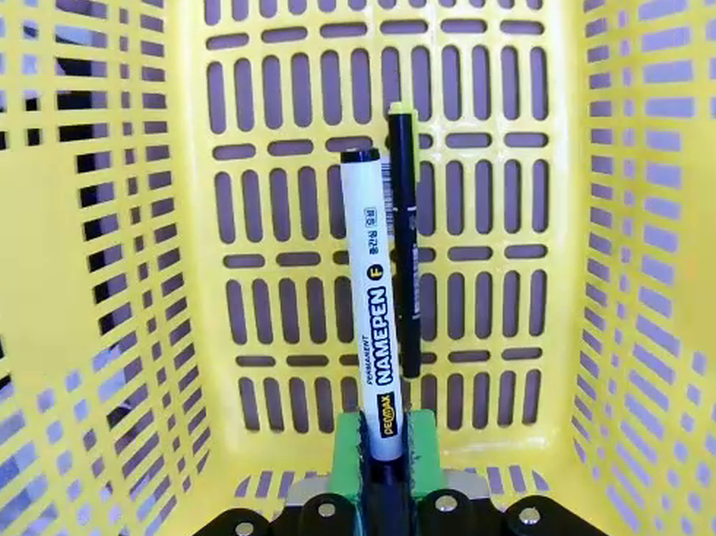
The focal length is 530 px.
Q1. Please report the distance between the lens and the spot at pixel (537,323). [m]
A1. 0.259 m.

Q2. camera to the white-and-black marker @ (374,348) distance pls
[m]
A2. 0.128 m.

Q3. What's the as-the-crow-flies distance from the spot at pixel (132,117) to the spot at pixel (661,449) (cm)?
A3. 24.8 cm.

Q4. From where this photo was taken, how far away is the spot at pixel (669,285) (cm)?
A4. 16.7 cm.

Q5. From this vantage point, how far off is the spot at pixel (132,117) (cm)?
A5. 19.8 cm.

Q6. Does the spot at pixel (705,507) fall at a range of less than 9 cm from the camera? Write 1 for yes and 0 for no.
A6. 0

